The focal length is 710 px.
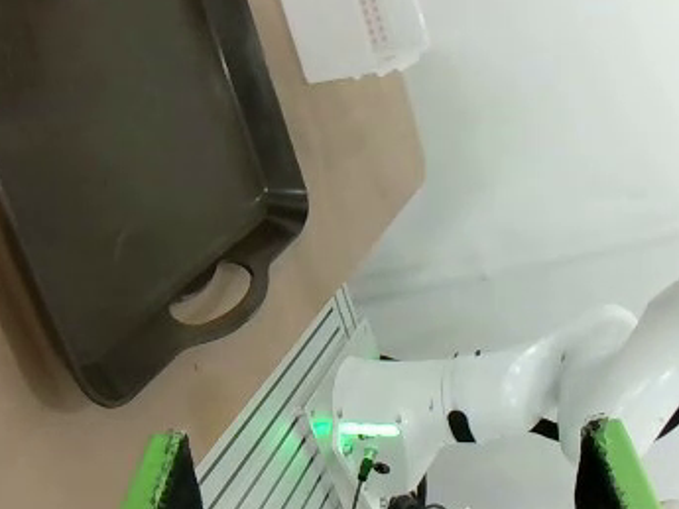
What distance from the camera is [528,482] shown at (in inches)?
58.50

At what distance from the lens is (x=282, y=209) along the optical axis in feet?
1.80

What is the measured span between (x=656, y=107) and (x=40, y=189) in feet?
3.60

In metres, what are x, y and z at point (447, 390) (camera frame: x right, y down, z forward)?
(0.137, 0.174, 0.895)

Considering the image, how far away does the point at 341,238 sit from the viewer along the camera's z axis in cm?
67.6

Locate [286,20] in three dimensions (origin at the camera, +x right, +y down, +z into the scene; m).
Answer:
(-0.050, -0.215, 0.633)

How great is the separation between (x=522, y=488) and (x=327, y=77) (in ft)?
3.82

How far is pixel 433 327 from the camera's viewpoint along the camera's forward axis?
5.046ft

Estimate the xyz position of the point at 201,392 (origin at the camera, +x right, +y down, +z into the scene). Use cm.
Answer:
(-8.9, 8.9, 44.8)

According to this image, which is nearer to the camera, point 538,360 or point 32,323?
point 32,323

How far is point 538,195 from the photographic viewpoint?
1.31 m

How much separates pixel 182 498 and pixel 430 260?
136.1cm

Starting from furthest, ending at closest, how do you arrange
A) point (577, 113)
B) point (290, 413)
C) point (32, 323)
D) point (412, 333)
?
point (412, 333), point (577, 113), point (290, 413), point (32, 323)

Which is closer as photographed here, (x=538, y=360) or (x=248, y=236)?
(x=248, y=236)

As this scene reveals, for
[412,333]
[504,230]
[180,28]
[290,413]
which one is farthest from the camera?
[412,333]

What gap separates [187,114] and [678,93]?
38.16 inches

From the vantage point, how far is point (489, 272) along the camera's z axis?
4.679ft

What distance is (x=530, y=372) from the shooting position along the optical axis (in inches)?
34.32

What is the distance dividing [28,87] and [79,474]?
0.20m

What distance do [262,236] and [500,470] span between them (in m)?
1.16

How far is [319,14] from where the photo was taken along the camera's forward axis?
617 millimetres

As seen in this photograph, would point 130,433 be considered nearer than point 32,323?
No

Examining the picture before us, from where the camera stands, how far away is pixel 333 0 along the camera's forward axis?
1.986 feet
